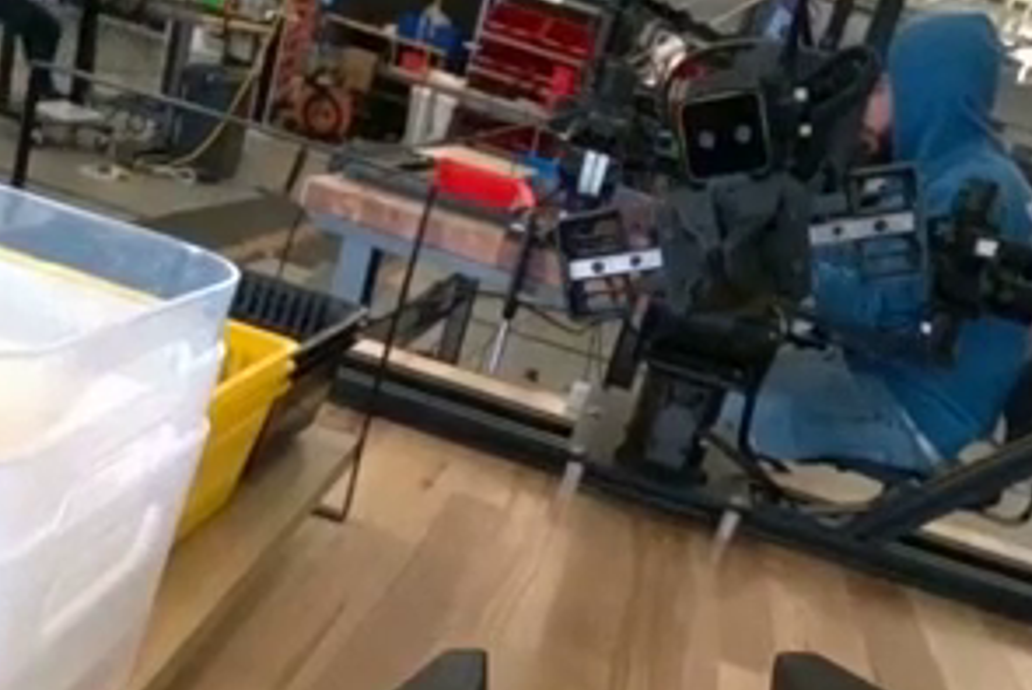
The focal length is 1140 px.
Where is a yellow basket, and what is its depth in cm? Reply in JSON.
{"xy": [253, 373], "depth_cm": 40.7}
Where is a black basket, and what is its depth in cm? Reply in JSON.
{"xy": [271, 292], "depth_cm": 56.3}
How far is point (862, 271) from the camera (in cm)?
57.2
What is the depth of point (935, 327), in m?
0.572
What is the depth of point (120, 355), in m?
0.251
